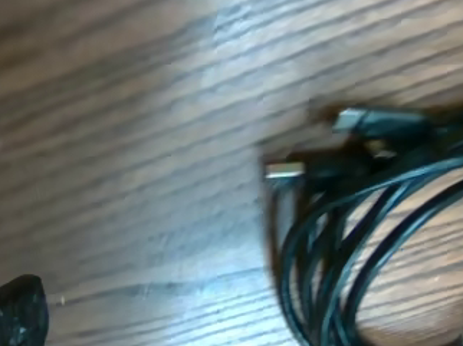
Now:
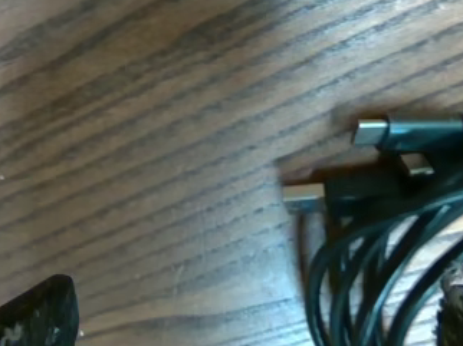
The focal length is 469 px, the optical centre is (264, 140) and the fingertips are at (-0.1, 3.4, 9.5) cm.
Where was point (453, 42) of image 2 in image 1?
[410, 51]
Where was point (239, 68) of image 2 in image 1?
[235, 57]
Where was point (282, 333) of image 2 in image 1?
[250, 300]
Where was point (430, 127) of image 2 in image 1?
[395, 117]
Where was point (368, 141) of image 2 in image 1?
[346, 127]
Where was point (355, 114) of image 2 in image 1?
[331, 105]
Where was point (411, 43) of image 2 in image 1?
[378, 49]
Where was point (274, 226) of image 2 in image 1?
[252, 201]
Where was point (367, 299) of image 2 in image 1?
[331, 268]
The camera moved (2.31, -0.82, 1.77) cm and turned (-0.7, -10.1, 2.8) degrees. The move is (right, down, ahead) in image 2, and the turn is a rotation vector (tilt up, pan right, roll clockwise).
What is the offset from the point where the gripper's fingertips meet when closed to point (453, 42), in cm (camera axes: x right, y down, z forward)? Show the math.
Match in image 1: (410, 51)
Lens distortion: small
With the camera's turn undone = (410, 51) rotated by (0.7, 10.1, -2.8) degrees = (502, 28)
Parallax in x = 502 - 453 = 49 px
Pixels from centre = 502 - 264 = 238 px
Depth = (focal length · move right - pixels from centre · move ahead) / parallax = (469 · 2.31 - 238 · 1.77) / 49 = (1083.39 - 421.26) / 49 = 662.13 / 49 = 13.5 cm
Right of the camera = (x - centre x) · depth / focal length = (453 - 264) · 13.5 / 469 = 5.4 cm
Down from the camera = (y - centre y) · depth / focal length = (42 - 140) · 13.5 / 469 = -2.8 cm
Offset = (right, down, depth) - fingertips = (5.4, -2.8, 13.5) - (-0.1, 3.4, 9.5) = (5.5, -6.2, 4.0) cm
If I closed now, would that point be between the fingertips? no
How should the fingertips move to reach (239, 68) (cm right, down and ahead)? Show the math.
Match in image 1: (235, 57)
Lens distortion: small
With the camera's turn undone = (235, 57) rotated by (0.7, 10.1, -2.8) degrees = (314, 50)
Parallax in x = 314 - 239 = 75 px
Pixels from centre = 314 - 264 = 50 px
Depth = (focal length · move right - pixels from centre · move ahead) / parallax = (469 · 2.31 - 50 · 1.77) / 75 = (1083.39 - 88.5) / 75 = 994.89 / 75 = 13.3 cm
Right of the camera = (x - centre x) · depth / focal length = (239 - 264) · 13.3 / 469 = -0.7 cm
Down from the camera = (y - centre y) · depth / focal length = (68 - 140) · 13.3 / 469 = -2.0 cm
Offset = (right, down, depth) - fingertips = (-0.7, -2.0, 13.3) - (-0.1, 3.4, 9.5) = (-0.6, -5.4, 3.8) cm
If I closed now, would that point be between the fingertips? no
